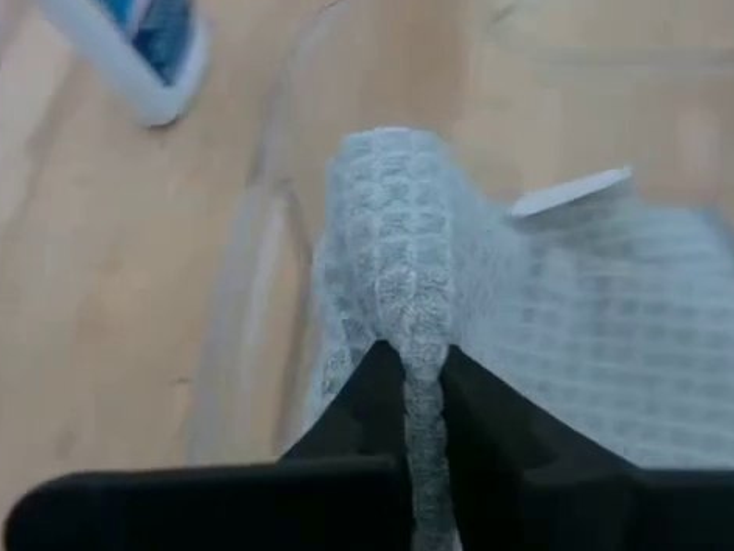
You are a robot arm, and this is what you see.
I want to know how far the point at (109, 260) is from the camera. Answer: 222mm
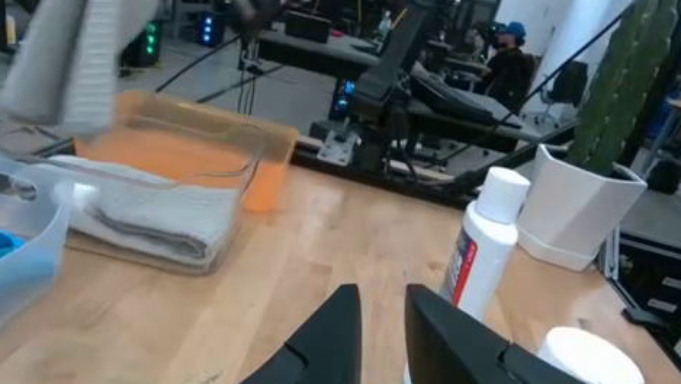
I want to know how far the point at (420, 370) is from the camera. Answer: 90mm
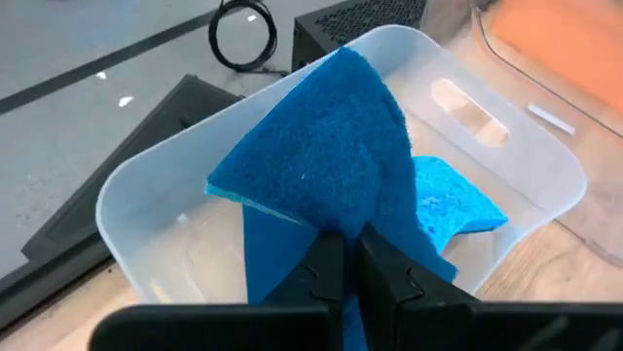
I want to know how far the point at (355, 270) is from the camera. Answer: 91mm
